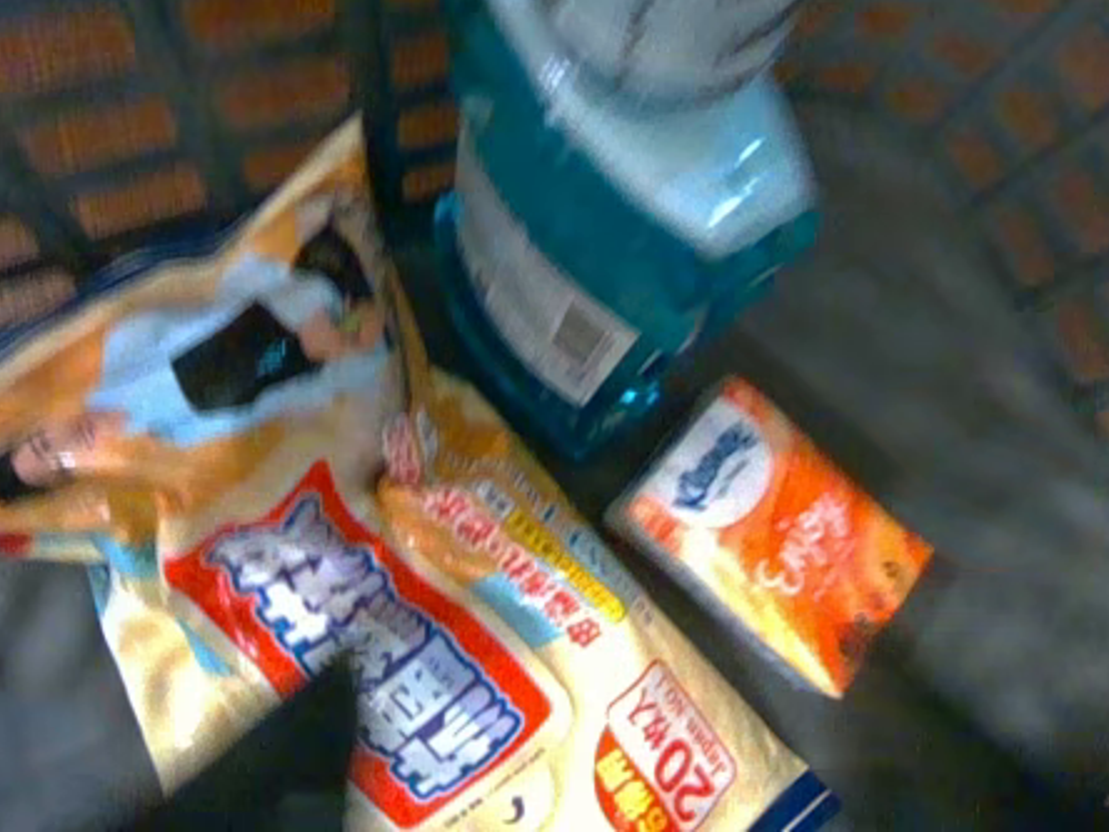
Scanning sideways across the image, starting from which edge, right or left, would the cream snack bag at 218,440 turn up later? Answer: Right
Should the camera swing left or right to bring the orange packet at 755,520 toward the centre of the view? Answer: Right
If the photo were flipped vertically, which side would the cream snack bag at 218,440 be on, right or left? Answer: Left
